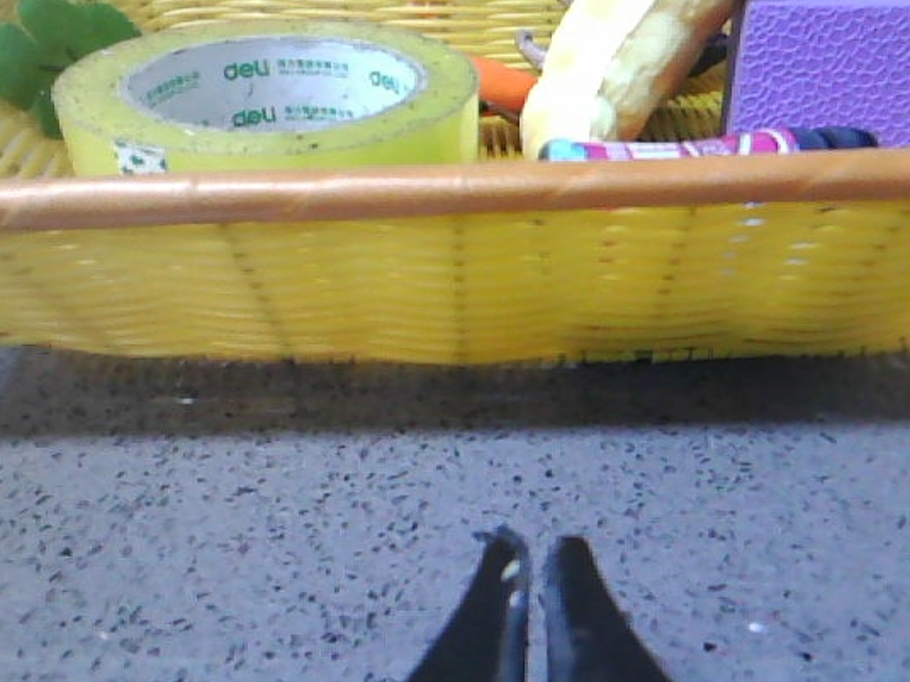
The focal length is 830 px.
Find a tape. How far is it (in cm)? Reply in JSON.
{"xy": [247, 95], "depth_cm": 26.6}
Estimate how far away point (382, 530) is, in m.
0.18
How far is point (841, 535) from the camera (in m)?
0.18
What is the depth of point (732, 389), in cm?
21.6
